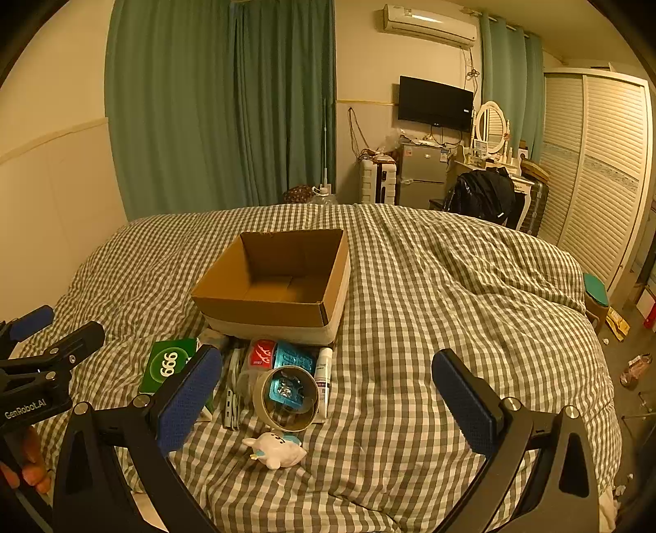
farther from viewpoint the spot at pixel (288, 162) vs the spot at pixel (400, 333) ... The spot at pixel (288, 162).
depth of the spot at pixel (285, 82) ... 184.9cm.
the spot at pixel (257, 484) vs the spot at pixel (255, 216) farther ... The spot at pixel (255, 216).
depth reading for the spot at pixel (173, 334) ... 41.2cm.
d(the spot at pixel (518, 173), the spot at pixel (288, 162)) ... 234.9cm.
